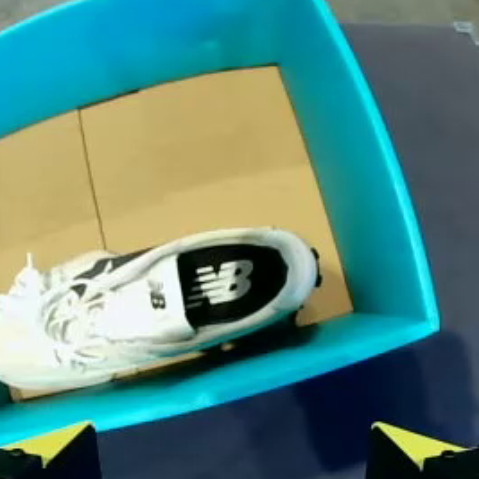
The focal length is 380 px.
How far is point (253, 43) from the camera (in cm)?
30.5
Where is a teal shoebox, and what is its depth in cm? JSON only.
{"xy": [151, 31], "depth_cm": 25.8}
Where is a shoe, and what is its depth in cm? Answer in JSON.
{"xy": [104, 316], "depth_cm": 24.2}
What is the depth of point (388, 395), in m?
0.351
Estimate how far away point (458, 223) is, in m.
0.357
